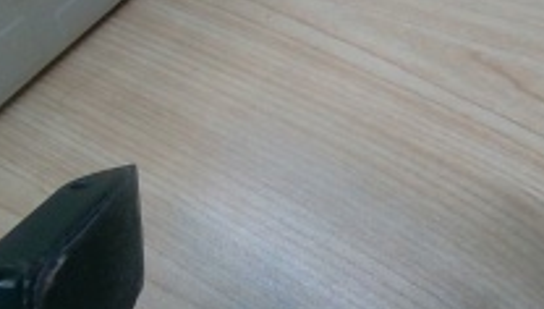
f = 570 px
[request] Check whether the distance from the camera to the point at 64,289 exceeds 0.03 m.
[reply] yes
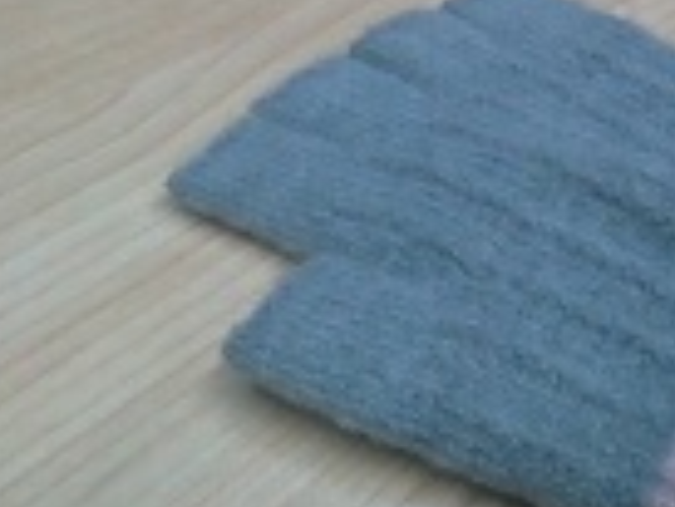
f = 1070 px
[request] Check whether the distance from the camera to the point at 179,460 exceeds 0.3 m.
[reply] no
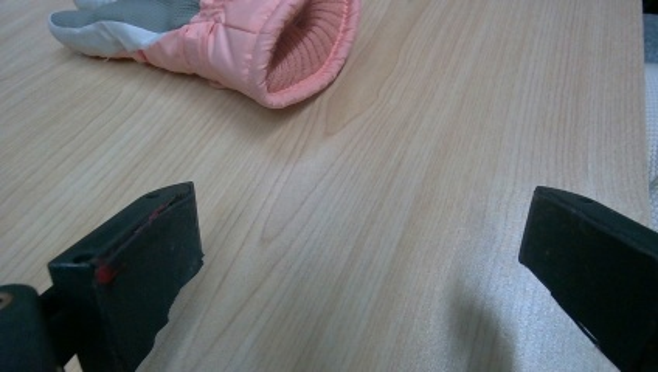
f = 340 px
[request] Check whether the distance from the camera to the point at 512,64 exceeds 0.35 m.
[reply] no
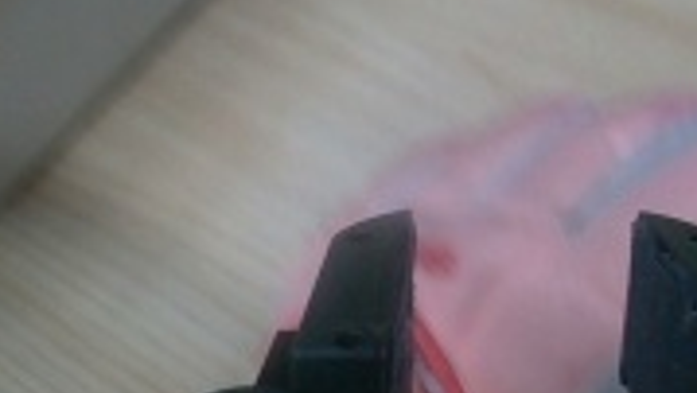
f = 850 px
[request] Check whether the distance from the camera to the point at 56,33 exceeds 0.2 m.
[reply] yes
